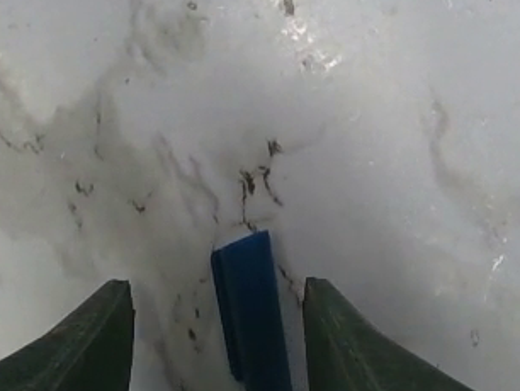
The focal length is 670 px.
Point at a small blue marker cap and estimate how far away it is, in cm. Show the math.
Pixel: (245, 271)
Opposite edges: (224, 329), (281, 319)
Size in pixels = sqrt((281 - 224)^2 + (329 - 319)^2) = 58 px
Actual size: about 1.4 cm
Distance from the camera = focal length * actual size / size in pixels = 670 * 1.4 / 58 = 16.2 cm
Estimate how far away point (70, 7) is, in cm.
15.5
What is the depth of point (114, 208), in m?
0.160
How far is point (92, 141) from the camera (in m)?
0.159
